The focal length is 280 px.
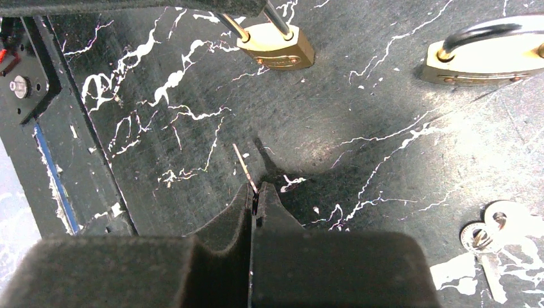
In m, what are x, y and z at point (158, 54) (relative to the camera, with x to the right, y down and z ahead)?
(-0.075, -0.068, 0.183)

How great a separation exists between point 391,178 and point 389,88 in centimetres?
4.2

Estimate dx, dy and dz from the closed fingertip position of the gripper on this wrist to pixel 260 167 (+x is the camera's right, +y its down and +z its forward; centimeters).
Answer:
(0.1, -1.2, 1.0)

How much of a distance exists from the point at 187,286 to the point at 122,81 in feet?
0.659

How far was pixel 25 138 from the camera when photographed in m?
0.262

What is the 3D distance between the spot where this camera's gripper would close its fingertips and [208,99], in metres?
0.064

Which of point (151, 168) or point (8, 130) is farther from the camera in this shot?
point (8, 130)

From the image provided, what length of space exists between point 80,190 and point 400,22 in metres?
0.264

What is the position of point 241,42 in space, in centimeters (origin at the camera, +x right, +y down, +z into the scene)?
(-1.4, -5.1, 12.3)

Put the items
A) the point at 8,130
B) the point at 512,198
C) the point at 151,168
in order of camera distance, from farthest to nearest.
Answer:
the point at 8,130, the point at 151,168, the point at 512,198

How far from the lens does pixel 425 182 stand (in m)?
0.125

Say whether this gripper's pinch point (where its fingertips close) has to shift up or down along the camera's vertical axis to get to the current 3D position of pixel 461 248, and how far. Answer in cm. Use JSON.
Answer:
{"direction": "down", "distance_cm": 2.3}

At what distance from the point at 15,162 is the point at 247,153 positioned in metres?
0.266

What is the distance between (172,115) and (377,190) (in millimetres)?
134

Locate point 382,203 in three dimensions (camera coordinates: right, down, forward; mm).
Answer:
(53, 23, 134)

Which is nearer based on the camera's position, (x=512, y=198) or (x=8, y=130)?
(x=512, y=198)

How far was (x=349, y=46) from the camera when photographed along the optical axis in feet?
0.435

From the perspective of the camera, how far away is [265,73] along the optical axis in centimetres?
15.2

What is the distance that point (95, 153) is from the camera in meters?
0.225

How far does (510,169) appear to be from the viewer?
11.1cm

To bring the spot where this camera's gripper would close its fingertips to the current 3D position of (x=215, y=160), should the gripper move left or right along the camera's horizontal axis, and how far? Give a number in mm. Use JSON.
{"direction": "left", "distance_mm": 27}

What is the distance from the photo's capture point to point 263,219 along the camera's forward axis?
93 millimetres

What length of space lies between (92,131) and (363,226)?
0.216 meters

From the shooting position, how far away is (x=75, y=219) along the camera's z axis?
242 mm

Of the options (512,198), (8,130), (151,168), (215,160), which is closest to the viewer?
(512,198)

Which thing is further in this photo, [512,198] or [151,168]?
[151,168]

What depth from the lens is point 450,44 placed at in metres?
0.078
